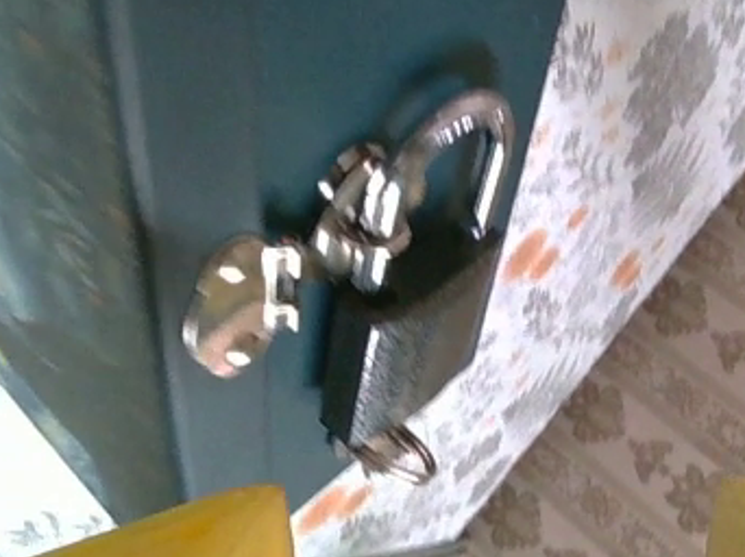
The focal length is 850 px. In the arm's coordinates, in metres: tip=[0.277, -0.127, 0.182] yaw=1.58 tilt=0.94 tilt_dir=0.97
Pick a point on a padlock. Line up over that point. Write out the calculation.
Padlock: pixel (412, 307)
Where the gripper would land: (272, 318)
Offset right in the picture: about 0.017 m
Offset up in the picture: about -0.011 m
Picture right, in the arm's axes = (cos(yaw), sin(yaw)) = (cos(1.58), sin(1.58)) = (-0.009, 1.000)
Picture up, in the arm's axes = (-sin(yaw), cos(yaw)) = (-1.000, -0.009)
Move = offset right * picture right + offset up * picture up = 0.017 * (-0.009, 1.000) + (-0.011) * (-1.000, -0.009) = (0.011, 0.017) m
New position = tip + move = (0.277, -0.127) + (0.011, 0.017) = (0.288, -0.110) m
Length of the move = sqrt(0.011^2 + 0.017^2) = 0.02025 m
Already lined up (within 0.02 m)? 0.02025 >= 0.02, so no
